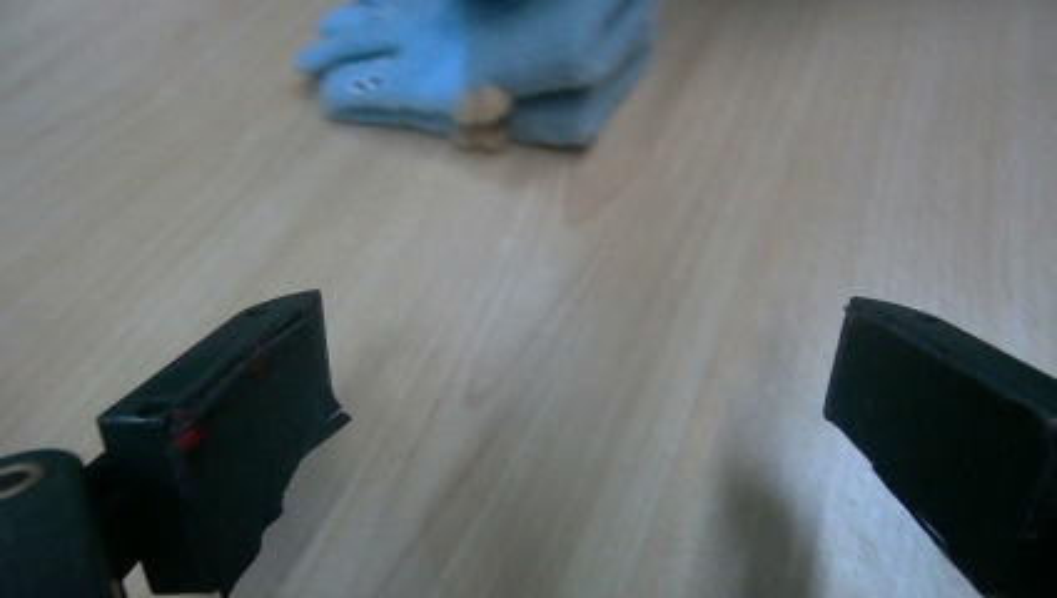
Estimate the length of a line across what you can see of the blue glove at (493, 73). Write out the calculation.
Physical size ≈ 12.4 cm
Edges: (305, 73), (639, 73)
Size in pixels = 639 − 305 = 334 px
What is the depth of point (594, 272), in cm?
14.6
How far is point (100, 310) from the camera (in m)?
0.160
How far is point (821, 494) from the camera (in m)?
0.108
